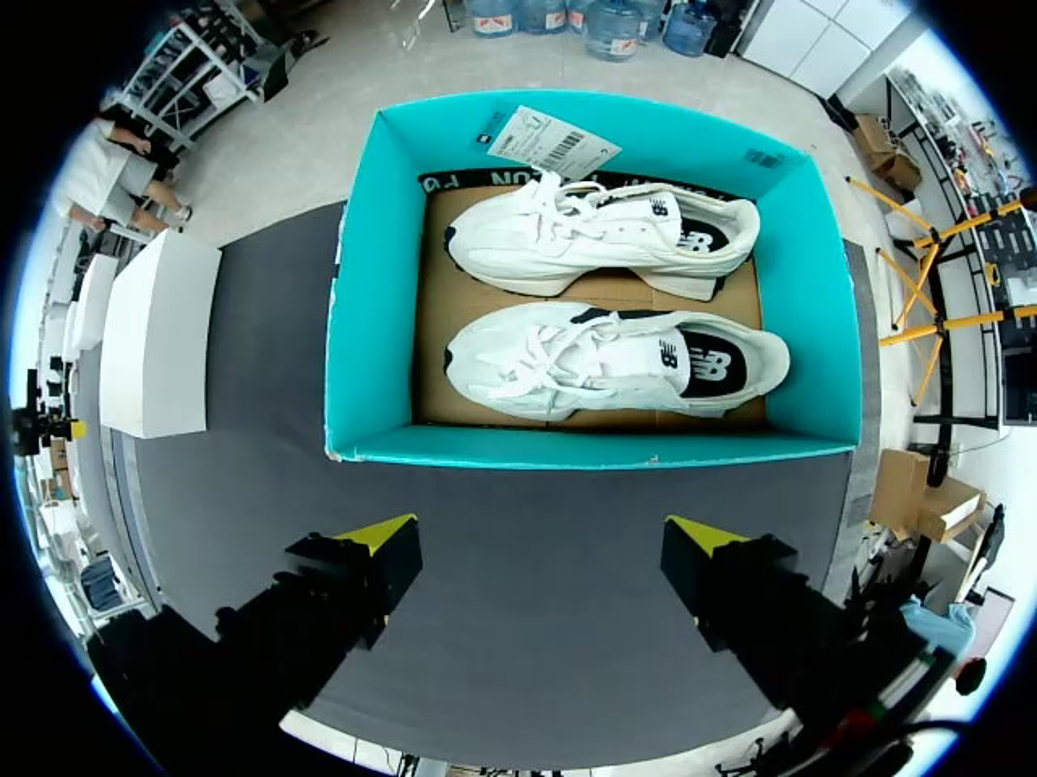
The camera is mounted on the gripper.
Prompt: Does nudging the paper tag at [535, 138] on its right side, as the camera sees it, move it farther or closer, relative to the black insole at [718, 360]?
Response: farther

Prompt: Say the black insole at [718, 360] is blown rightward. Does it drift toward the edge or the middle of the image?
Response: the edge

